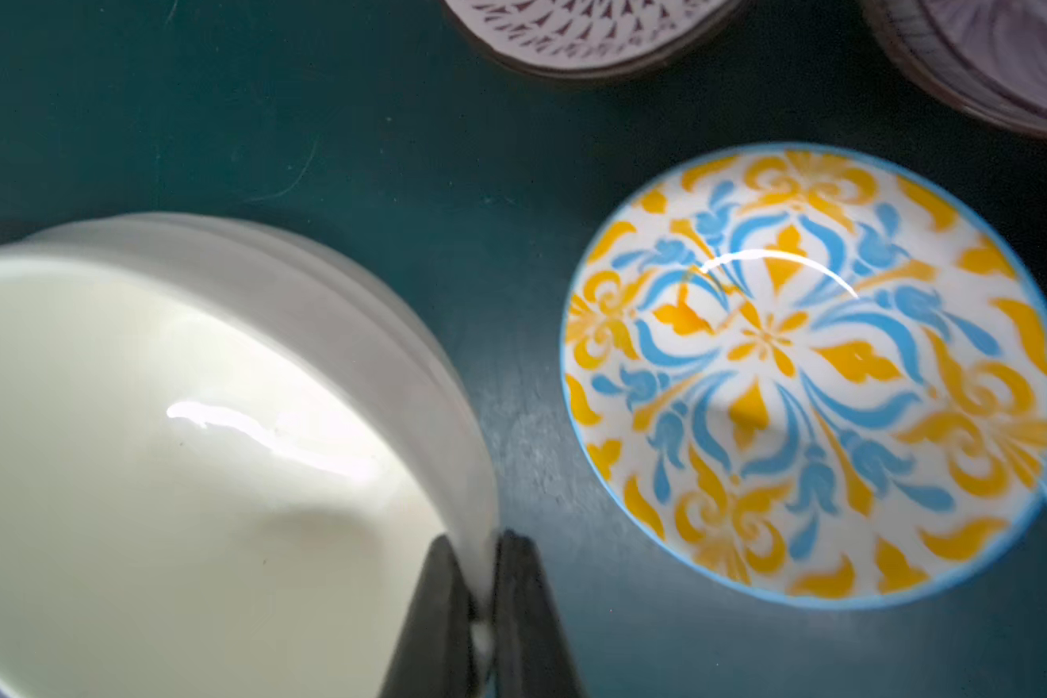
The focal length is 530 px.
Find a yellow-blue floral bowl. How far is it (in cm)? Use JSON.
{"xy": [811, 345], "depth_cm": 17.7}
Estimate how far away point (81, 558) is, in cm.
11.8
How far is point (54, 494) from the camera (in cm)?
11.4
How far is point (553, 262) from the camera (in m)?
0.234
